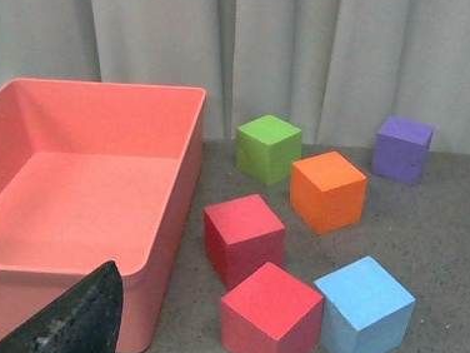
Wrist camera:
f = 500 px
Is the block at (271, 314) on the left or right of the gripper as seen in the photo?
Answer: Left.
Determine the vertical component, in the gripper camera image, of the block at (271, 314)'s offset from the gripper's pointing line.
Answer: 207mm down.
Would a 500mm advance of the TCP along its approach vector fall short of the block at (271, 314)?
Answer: No.
